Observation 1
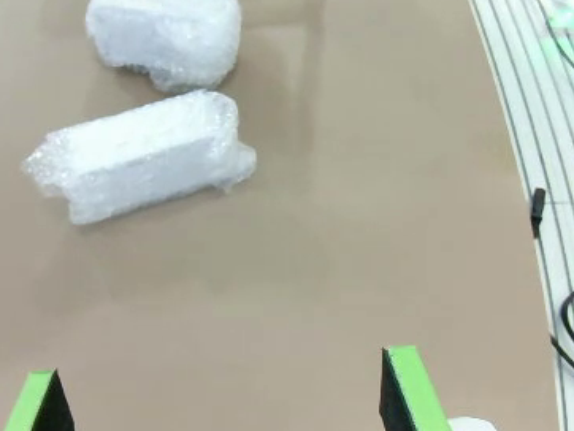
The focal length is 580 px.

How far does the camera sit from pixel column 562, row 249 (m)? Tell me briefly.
Around 0.649 m.
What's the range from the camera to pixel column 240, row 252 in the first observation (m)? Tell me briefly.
0.493 m or so.
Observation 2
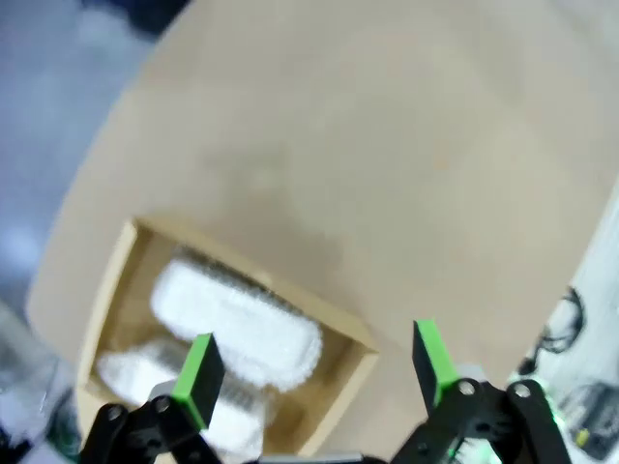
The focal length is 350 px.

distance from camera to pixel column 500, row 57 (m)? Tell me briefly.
Roughly 0.342 m from the viewpoint.
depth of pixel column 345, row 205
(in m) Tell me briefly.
Close to 0.356 m.
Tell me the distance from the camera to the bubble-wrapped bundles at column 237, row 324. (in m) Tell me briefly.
0.288 m from the camera.
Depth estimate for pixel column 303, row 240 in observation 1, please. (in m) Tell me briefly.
Roughly 0.500 m.
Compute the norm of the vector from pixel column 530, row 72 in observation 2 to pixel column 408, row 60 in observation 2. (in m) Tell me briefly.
Estimated: 0.171 m.
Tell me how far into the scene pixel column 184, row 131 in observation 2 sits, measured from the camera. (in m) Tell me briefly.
Depth: 0.334 m.
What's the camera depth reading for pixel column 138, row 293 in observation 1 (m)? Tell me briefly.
0.474 m, roughly.
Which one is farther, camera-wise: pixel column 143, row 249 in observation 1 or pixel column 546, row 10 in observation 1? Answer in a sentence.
Pixel column 546, row 10 in observation 1 lies farther out.
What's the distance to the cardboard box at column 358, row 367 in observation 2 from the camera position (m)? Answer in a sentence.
I'd say 0.288 m.
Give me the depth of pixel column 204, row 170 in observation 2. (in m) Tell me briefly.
About 0.342 m.
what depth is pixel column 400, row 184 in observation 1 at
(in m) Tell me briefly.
Looks like 0.527 m.
